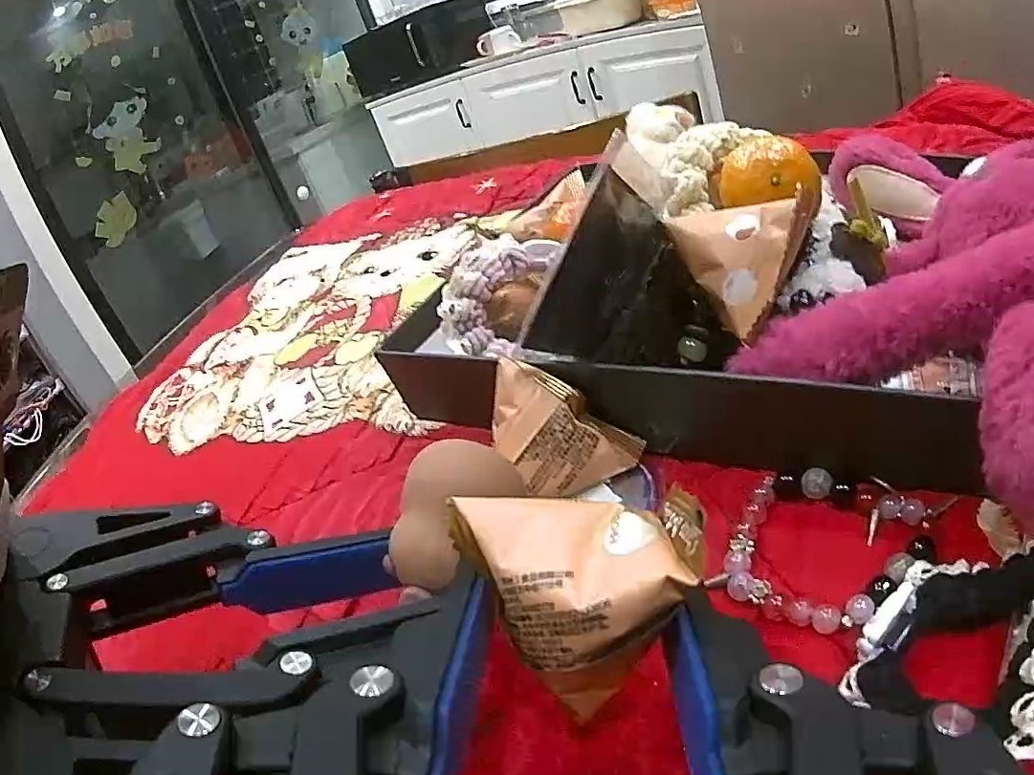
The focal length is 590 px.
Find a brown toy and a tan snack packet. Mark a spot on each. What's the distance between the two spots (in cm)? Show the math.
Brown toy: pixel (451, 468), depth ~ 15.1 cm
Tan snack packet: pixel (563, 451), depth ~ 19.3 cm
Gap across the image ~ 2.9 cm
Depth gap = 19.3 - 15.1 = 4.2 cm
Distance = sqrt(gap across the image**2 + depth gap**2) = sqrt(2.9**2 + 4.2**2) = 5.1 cm
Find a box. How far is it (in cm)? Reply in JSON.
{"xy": [617, 300], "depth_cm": 20.6}
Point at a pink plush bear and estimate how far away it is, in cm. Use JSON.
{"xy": [1004, 278], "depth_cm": 12.9}
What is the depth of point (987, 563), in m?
0.137
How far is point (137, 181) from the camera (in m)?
1.289
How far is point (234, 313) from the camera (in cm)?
48.8
